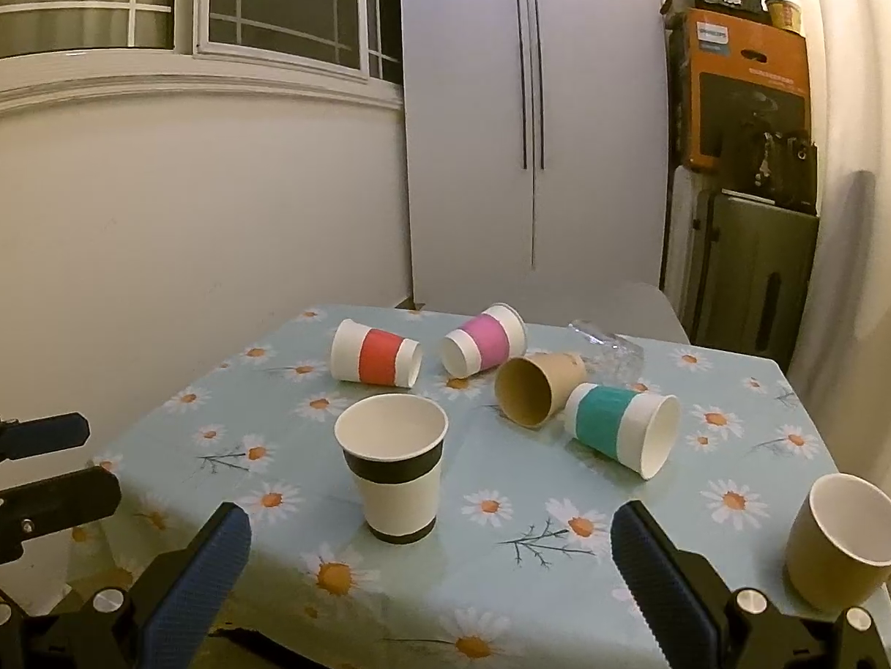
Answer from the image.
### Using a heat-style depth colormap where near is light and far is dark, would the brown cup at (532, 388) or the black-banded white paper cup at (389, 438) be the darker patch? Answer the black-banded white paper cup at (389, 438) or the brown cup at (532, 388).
the brown cup

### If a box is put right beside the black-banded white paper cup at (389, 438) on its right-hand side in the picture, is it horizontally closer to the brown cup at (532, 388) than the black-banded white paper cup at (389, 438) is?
yes

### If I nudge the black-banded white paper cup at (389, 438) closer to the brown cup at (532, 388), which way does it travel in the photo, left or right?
right

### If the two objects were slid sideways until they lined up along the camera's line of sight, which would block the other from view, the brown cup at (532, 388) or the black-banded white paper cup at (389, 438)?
the black-banded white paper cup

